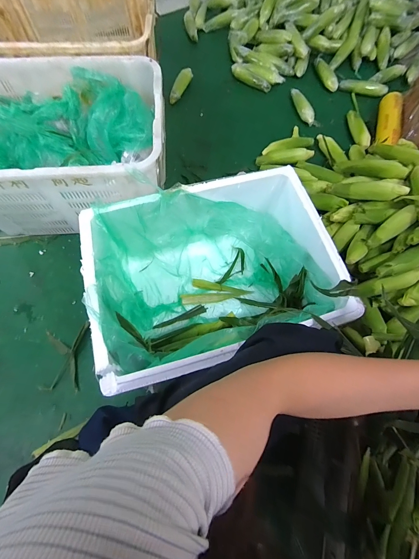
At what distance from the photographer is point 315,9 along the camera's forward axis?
1308mm

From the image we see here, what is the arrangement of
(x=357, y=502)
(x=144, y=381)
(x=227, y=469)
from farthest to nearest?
(x=144, y=381)
(x=357, y=502)
(x=227, y=469)

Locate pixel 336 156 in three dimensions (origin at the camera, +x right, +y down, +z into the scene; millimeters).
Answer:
(514, -499, 1068)

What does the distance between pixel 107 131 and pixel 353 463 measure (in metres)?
1.025

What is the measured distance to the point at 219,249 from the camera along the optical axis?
960mm

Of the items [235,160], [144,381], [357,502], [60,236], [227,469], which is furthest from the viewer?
[235,160]

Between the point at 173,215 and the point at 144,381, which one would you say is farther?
the point at 173,215

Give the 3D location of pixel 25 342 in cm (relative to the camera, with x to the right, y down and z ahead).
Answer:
(-59.9, 20.5, 85.8)

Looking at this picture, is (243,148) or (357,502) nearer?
(357,502)

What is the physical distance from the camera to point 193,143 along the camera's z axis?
3.891ft

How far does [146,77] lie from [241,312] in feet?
2.709

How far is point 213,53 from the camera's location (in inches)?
54.94

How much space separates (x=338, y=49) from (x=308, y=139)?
0.625 meters

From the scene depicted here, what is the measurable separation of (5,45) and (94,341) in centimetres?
100.2

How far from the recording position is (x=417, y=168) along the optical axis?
0.855 meters

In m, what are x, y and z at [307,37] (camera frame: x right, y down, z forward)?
(0.481, -1.181, 1.292)

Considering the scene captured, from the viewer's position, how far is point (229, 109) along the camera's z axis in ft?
4.108

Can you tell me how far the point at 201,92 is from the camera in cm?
128.5

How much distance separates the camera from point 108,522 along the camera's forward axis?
117mm

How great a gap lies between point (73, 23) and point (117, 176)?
978mm

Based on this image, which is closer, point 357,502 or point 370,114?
point 357,502

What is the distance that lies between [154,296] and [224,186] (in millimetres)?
419

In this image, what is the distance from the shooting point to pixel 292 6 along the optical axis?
128.0cm
